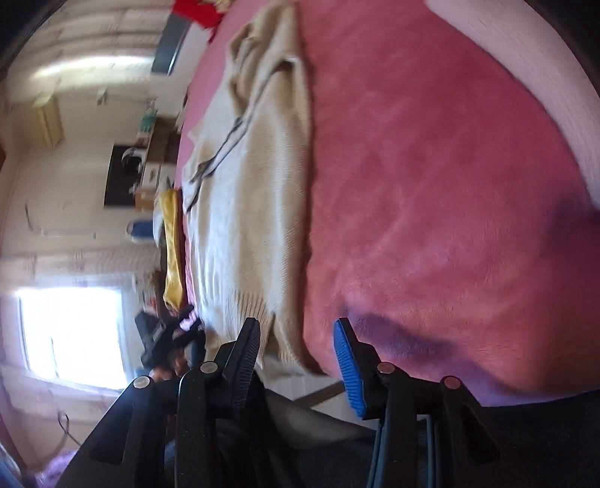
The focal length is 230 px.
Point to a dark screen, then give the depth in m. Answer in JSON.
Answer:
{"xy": [123, 176], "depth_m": 1.821}

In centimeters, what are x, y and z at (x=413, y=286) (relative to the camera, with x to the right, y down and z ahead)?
(6.4, 1.4, 11.5)

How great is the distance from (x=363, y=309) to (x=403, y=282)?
34 mm

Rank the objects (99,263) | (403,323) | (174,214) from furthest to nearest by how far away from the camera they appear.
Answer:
(99,263) > (174,214) > (403,323)

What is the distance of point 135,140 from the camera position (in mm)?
1850

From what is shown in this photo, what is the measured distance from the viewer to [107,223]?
5.867 ft

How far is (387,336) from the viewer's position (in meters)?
0.127

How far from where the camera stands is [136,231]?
59.67 inches

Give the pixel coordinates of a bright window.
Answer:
(71, 333)

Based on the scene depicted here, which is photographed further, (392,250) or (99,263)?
(99,263)

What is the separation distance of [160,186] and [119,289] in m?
1.061

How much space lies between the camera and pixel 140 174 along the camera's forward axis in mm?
1769

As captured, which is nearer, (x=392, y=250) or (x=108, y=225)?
(x=392, y=250)

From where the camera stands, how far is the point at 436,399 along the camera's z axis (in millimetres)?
64

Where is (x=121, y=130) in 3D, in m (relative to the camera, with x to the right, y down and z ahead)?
(-1.976, -1.490, 1.745)

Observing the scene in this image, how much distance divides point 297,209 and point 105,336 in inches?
98.22

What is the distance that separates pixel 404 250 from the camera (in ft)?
0.391

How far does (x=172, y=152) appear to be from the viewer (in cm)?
203.3

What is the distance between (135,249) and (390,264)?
2.262 meters
